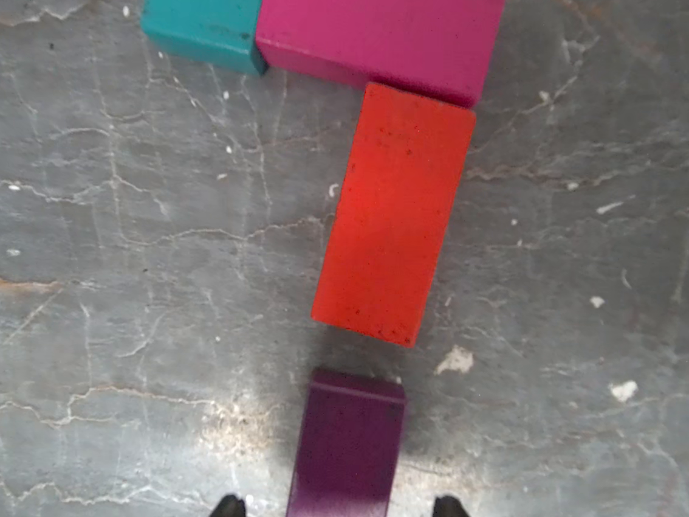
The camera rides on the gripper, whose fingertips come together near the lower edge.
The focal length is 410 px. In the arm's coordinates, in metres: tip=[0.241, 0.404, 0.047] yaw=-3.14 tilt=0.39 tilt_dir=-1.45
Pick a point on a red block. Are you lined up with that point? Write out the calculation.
Red block: at (411, 138)
Where the gripper would land: (353, 469)
Offset right in the image ≈ 0.014 m
Offset up in the image ≈ 0.084 m
Image right, in the arm's axes = (cos(yaw), sin(yaw)) = (cos(-3.14), sin(-3.14)) = (-1.000, -0.002)
Image up, in the arm's axes = (-sin(yaw), cos(yaw)) = (0.002, -1.000)
Move = offset right × image right + offset up × image up = 0.014 × (-1.000, -0.002) + 0.084 × (0.002, -1.000) = (-0.014, -0.084) m
New position = tip + move = (0.241, 0.404) + (-0.014, -0.084) = (0.227, 0.320) m
Length of the move = √((-0.014)² + (-0.084)²) = 0.085 m
Lined up (within 0.02 m)? 0.085 ≥ 0.02, so no
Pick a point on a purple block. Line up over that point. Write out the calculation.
Purple block: at (350, 433)
Where the gripper would land: (353, 469)
Offset right in the image ≈ -0.001 m
Offset up in the image ≈ 0.009 m
Image right, in the arm's axes = (cos(yaw), sin(yaw)) = (cos(-3.14), sin(-3.14)) = (-1.000, -0.002)
Image up, in the arm's axes = (-sin(yaw), cos(yaw)) = (0.002, -1.000)
Move = offset right × image right + offset up × image up = -0.001 × (-1.000, -0.002) + 0.009 × (0.002, -1.000) = (0.001, -0.009) m
New position = tip + move = (0.241, 0.404) + (0.001, -0.009) = (0.242, 0.395) m
Length of the move = √(0.001² + (-0.009)²) = 0.009 m
Lined up before the move (within 0.02 m)? 0.009 < 0.02, so yes
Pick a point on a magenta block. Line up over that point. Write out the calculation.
Magenta block: at (371, 12)
Where the gripper would land: (353, 469)
Offset right in the image ≈ 0.003 m
Offset up in the image ≈ 0.113 m
Image right, in the arm's axes = (cos(yaw), sin(yaw)) = (cos(-3.14), sin(-3.14)) = (-1.000, -0.002)
Image up, in the arm's axes = (-sin(yaw), cos(yaw)) = (0.002, -1.000)
Move = offset right × image right + offset up × image up = 0.003 × (-1.000, -0.002) + 0.113 × (0.002, -1.000) = (-0.003, -0.113) m
New position = tip + move = (0.241, 0.404) + (-0.003, -0.113) = (0.238, 0.291) m
Length of the move = √((-0.003)² + (-0.113)²) = 0.113 m
Lined up before the move (within 0.02 m)? 0.113 ≥ 0.02, so no
